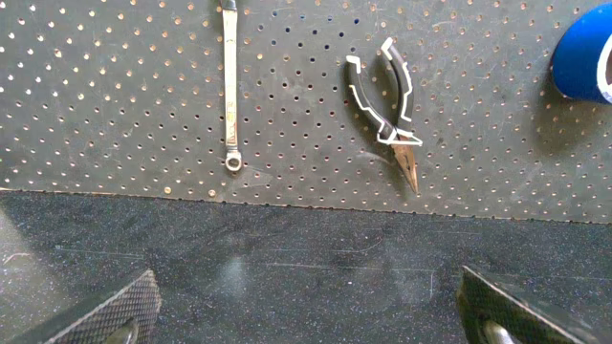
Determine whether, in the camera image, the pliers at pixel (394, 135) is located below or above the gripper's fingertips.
Above

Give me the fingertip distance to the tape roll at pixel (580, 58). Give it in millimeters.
354 mm

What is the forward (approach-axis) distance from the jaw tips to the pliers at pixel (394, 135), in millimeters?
250 mm

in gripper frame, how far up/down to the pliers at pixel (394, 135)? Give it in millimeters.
37 mm down

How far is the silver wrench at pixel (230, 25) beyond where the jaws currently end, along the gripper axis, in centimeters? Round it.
25 cm

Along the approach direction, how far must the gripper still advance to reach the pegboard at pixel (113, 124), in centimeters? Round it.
24 cm

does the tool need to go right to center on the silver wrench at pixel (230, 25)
No

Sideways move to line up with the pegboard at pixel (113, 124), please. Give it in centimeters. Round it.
21 cm left

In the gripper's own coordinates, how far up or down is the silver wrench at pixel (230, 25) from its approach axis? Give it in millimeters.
71 mm up

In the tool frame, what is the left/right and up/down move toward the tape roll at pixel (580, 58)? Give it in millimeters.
255 mm right, then 43 mm up

